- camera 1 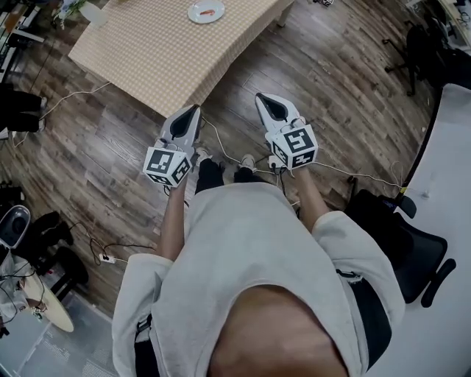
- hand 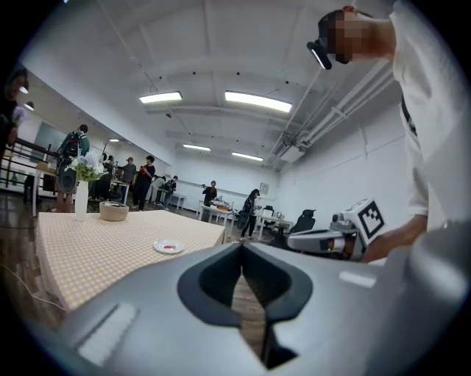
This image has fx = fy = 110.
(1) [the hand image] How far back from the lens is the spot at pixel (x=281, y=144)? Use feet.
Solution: Approximately 10.3 feet.
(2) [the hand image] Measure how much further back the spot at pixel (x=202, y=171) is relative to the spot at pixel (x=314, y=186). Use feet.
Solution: Approximately 9.0 feet.
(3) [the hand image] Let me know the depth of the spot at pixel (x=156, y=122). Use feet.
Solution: Approximately 11.6 feet.
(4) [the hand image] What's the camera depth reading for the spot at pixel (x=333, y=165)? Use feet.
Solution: Approximately 6.6 feet.
